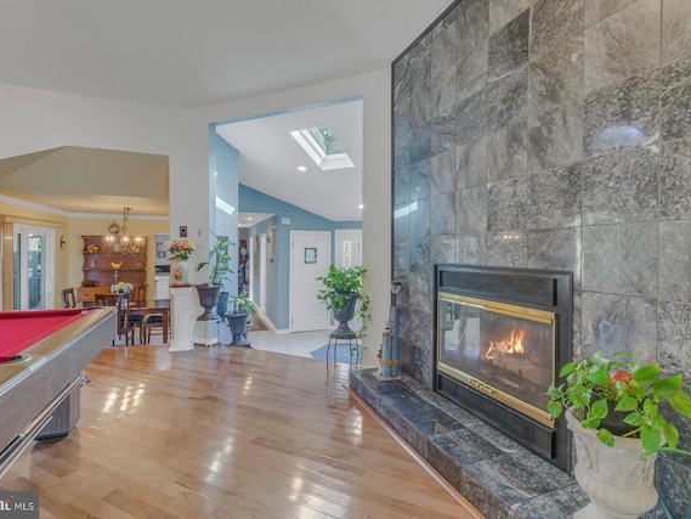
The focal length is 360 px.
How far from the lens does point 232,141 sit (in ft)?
18.6

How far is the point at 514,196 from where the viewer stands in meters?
1.97

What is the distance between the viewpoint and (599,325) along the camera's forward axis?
155cm

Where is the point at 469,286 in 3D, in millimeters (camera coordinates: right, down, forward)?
(799, 173, 2350)

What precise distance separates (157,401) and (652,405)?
309 centimetres

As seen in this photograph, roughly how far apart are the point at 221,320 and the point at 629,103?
4.70m

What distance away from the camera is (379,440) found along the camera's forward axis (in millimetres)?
2303

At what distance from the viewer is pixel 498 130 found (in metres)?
2.08

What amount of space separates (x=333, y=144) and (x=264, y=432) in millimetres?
4417

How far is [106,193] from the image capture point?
5233mm

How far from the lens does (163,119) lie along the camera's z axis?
4.47 m

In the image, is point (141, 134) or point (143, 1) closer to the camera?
point (143, 1)

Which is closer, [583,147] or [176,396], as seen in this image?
[583,147]

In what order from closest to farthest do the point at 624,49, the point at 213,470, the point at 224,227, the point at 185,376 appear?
1. the point at 624,49
2. the point at 213,470
3. the point at 185,376
4. the point at 224,227

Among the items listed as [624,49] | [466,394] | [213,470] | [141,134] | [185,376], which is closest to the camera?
[624,49]

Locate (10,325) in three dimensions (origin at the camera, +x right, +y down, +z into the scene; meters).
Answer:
(-1.99, 0.39, 2.15)

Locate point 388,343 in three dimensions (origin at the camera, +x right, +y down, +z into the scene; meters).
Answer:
(0.34, 0.68, 2.95)

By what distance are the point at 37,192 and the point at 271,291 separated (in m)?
4.65

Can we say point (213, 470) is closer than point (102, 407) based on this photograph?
Yes

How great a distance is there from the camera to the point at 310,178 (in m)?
6.19

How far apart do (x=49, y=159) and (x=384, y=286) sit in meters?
4.24

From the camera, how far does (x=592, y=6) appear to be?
1.58 meters

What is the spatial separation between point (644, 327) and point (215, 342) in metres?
4.40
